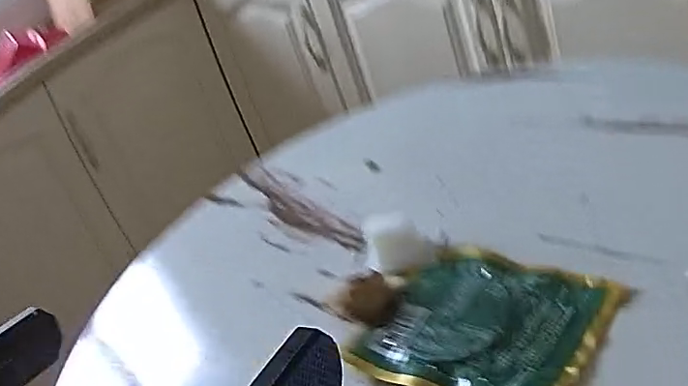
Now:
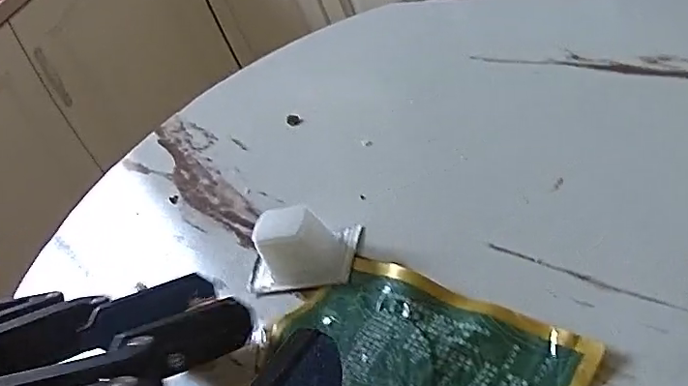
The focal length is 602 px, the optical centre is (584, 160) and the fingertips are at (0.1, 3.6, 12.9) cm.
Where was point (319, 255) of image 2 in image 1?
[417, 245]
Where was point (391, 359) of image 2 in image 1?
[481, 298]
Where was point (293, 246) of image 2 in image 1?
[400, 237]
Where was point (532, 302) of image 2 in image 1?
[573, 265]
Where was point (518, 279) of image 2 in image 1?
[561, 254]
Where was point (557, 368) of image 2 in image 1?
[593, 298]
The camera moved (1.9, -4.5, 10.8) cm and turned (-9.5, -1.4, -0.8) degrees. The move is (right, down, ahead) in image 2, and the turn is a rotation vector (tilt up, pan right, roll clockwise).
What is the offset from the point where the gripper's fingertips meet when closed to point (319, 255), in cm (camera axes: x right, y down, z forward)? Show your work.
Match in image 1: (417, 245)
Lens distortion: too large to triangulate
Estimated depth ≈ 21.8 cm
Right of the camera ≈ -10.4 cm
Down from the camera ≈ 3.7 cm
From the fingertips = (right, down, depth) - fingertips = (-10.4, 3.7, 21.8) - (0.1, 3.6, 12.9) = (-10.5, 0.1, 8.9) cm
Would the fingertips close on that exact spot? no
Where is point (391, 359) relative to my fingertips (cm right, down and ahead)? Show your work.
Match in image 1: (481, 298)
Lens distortion: noticeable, but triangulation still works here
With the camera's turn undone = (481, 298) rotated by (9.5, 1.4, 0.8) degrees = (497, 194)
Disparity in y = 194 - 359 = -165 px
Pixels from centre = 194 - 160 = 34 px
Depth = (focal length * move down - pixels from centre * move ahead) / disparity = (602 * (-4.5) - 34 * 10.8) / (-165) = (-2709 - 367.2) / (-165) = -3076.2 / (-165) = 18.6 cm
Right of the camera ≈ -6.5 cm
Down from the camera ≈ 6.7 cm
From the fingertips = (right, down, depth) - fingertips = (-6.5, 6.7, 18.6) - (0.1, 3.6, 12.9) = (-6.6, 3.1, 5.7) cm
Would the fingertips close on that exact spot? no
